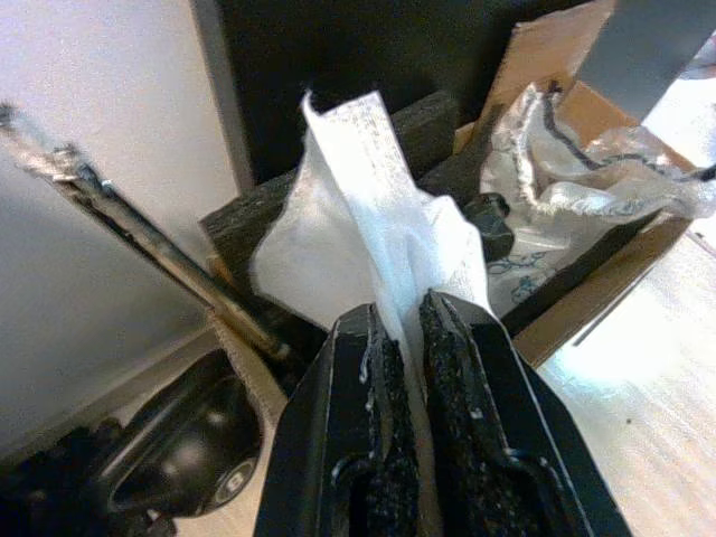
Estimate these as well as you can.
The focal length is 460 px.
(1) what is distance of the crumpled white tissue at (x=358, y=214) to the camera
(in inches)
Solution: 3.9
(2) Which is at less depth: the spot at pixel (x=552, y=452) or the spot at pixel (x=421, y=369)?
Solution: spot at pixel (x=552, y=452)
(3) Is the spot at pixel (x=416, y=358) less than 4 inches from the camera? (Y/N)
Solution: Y.
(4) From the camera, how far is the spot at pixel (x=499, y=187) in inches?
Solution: 17.6
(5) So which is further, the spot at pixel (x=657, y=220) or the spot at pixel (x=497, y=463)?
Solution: spot at pixel (x=657, y=220)
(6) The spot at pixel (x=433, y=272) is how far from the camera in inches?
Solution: 4.2
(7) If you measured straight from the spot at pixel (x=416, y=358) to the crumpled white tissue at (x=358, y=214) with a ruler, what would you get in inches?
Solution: 1.3
